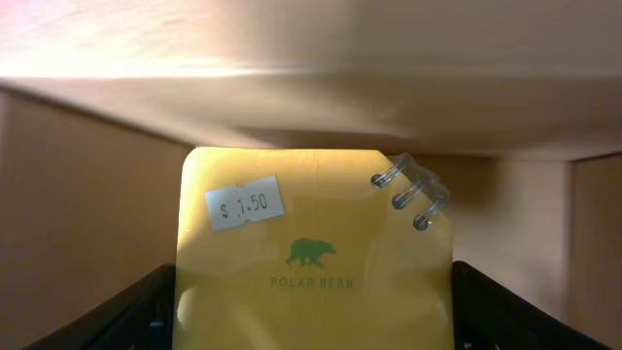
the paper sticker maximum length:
2 centimeters
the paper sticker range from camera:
9 centimeters
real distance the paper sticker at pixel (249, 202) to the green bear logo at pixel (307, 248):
2 centimeters
